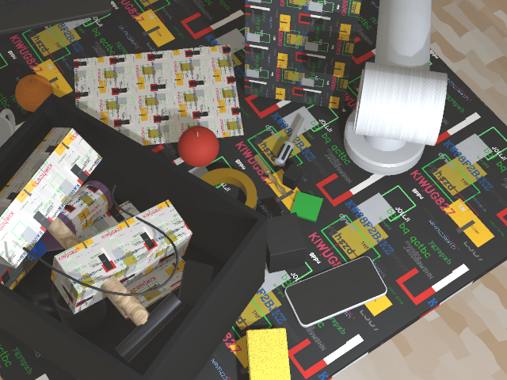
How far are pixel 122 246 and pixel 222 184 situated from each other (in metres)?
0.319

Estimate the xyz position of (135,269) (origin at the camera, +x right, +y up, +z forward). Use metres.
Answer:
(-0.174, -0.117, 1.366)

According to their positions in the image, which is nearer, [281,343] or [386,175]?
[281,343]

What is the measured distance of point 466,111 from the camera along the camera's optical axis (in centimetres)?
171.0

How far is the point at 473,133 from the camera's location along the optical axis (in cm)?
168.6

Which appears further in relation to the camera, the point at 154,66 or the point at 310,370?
the point at 154,66

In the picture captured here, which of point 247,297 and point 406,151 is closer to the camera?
point 247,297

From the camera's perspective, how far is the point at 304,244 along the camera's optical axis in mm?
1492

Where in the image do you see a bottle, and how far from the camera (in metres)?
(78, 214), 1.437 metres

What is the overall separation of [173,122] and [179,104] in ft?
0.136

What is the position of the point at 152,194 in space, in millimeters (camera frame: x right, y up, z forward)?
(-163, -7, 1498)

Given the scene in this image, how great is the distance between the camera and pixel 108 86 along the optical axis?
172.7 centimetres

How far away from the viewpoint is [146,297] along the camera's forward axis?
54.83 inches

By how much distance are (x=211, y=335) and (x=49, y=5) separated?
0.784 metres

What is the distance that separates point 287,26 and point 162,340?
0.552m

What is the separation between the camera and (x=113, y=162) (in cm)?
149.1

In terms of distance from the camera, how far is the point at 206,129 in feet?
5.282

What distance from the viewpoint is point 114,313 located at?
1.496 meters
